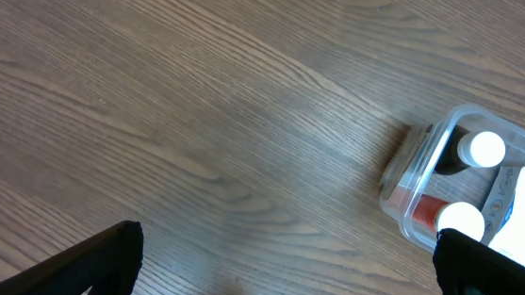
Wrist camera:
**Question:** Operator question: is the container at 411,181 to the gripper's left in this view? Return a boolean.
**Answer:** False

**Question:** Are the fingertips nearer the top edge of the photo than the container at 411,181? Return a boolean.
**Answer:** False

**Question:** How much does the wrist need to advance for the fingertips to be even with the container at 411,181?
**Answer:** 0.160 meters

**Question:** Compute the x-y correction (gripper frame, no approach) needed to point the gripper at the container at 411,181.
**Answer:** 0.113 meters right, then 0.092 meters down

